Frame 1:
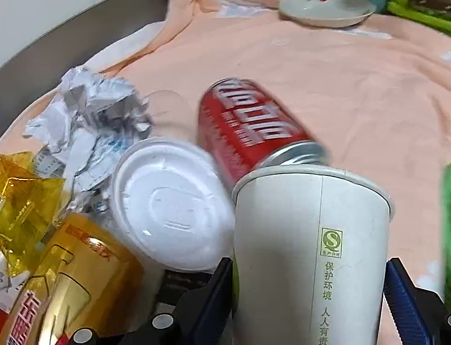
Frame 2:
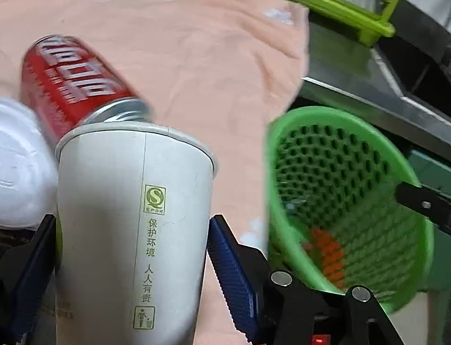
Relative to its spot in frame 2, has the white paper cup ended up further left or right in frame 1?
right

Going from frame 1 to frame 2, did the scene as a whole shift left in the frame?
yes

